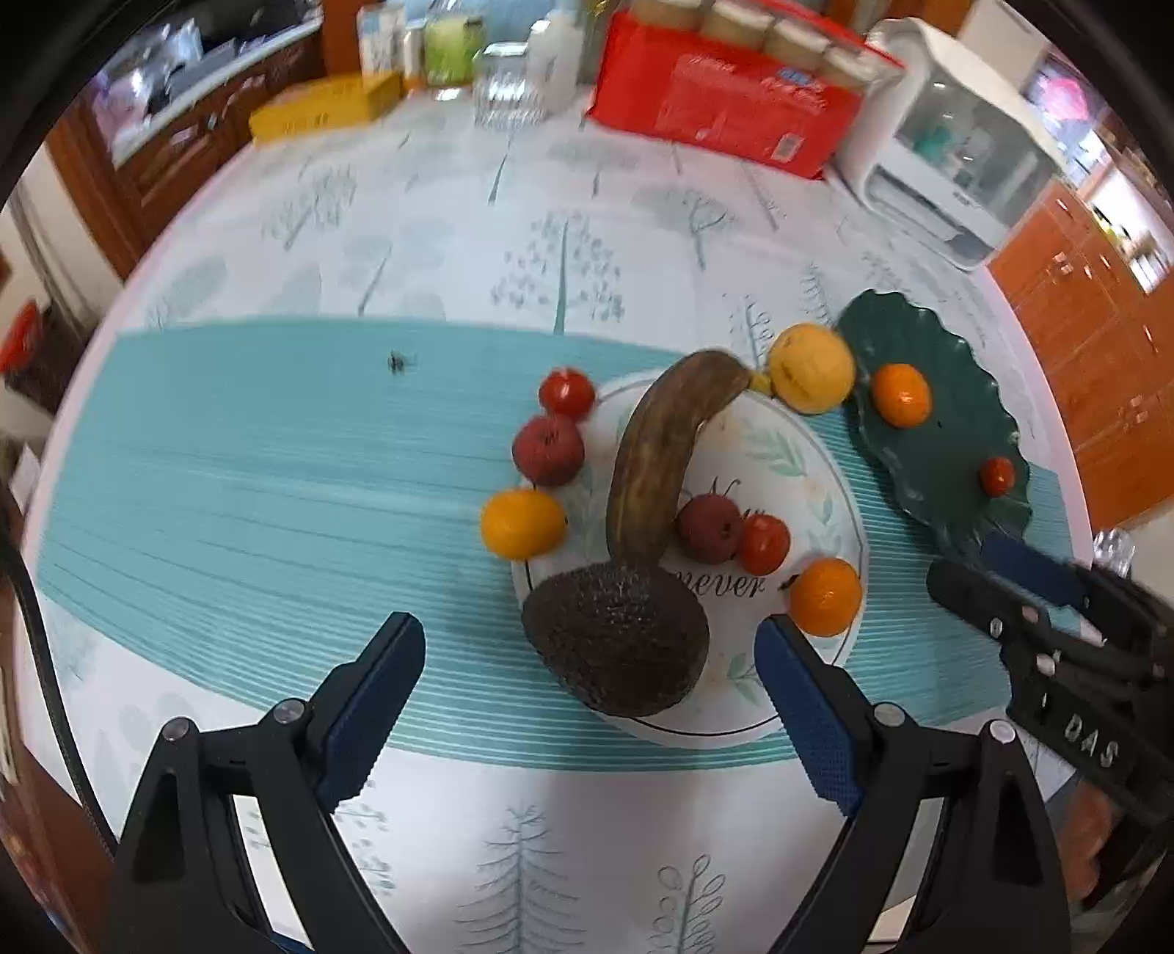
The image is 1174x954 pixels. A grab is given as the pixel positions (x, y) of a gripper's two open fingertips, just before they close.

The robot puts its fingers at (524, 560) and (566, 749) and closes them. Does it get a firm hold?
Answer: No

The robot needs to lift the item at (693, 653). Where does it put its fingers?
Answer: [[601, 542], [627, 741]]

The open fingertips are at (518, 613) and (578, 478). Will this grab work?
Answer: No

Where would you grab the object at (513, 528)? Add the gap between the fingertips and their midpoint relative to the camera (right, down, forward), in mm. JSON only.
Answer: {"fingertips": [[458, 531], [588, 528]], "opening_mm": 60, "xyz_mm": [-28, 15, 204]}

